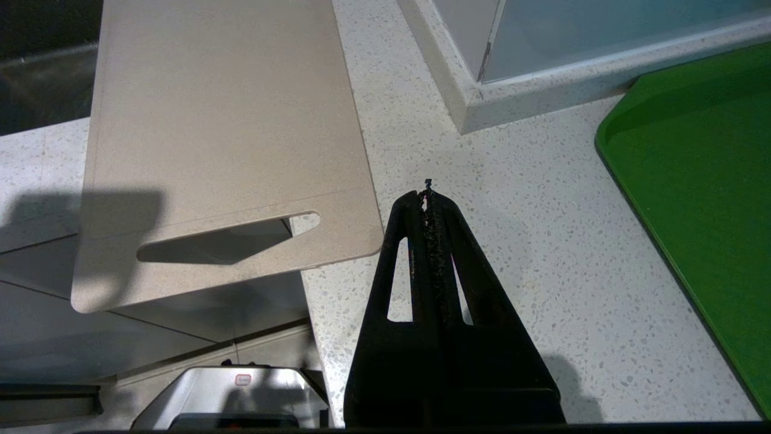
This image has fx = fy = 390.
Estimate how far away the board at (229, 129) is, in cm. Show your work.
Actual size ~ 24.1 cm
Edge pixels: (86, 159), (354, 104)
Size in pixels = sqrt((354 - 86)**2 + (159 - 104)**2) = 274 px
Distance from the camera = focal length * actual size / size in pixels = 390 * 24.1 / 274 = 34.3 cm
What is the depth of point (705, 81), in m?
0.341
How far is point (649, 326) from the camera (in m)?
0.282
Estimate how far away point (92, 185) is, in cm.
32.3
